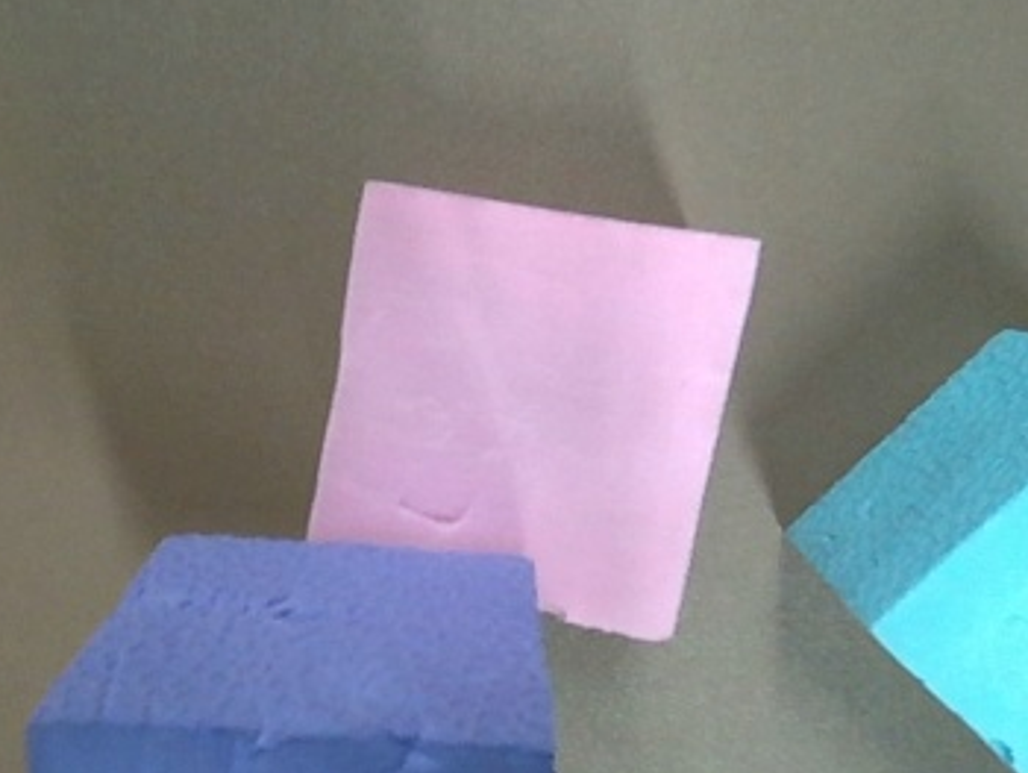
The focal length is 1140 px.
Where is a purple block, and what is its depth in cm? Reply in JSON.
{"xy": [295, 750], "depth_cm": 12.3}
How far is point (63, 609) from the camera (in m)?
0.25
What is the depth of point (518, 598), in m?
0.15
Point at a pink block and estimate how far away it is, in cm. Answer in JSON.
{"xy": [536, 368], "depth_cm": 17.3}
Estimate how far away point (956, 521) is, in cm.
18.1
